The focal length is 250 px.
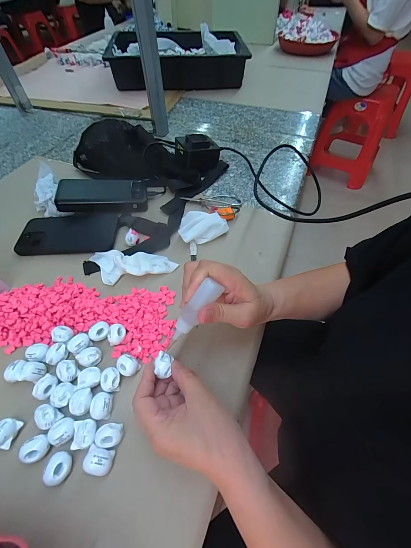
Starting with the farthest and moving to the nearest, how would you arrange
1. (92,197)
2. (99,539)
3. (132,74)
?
(132,74), (92,197), (99,539)

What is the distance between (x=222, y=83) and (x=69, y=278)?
0.848 m

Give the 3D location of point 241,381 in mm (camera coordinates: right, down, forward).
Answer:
(42, 125, 293)

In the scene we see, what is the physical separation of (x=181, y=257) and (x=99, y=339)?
0.169 meters

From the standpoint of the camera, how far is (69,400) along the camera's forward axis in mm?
273

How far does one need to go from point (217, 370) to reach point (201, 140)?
443 millimetres

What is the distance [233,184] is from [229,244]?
17.4cm

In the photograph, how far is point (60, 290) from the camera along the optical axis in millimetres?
362

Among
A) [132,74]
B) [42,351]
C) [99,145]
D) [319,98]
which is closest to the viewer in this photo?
[42,351]

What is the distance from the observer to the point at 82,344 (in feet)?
1.010

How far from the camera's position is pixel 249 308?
0.856 ft

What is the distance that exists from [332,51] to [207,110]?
767mm

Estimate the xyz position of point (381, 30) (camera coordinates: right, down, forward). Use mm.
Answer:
(830, -1149, 1188)

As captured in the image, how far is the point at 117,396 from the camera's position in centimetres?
28.4

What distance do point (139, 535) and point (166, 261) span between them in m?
0.303

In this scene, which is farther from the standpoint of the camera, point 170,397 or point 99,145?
point 99,145

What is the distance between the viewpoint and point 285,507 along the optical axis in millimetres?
206

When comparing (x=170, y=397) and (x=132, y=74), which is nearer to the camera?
(x=170, y=397)

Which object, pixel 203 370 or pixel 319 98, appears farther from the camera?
pixel 319 98

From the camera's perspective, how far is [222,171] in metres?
0.551

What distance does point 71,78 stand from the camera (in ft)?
3.300

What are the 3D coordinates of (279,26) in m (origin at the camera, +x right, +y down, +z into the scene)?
(0.385, -1.290, 1.313)

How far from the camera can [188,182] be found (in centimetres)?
51.6
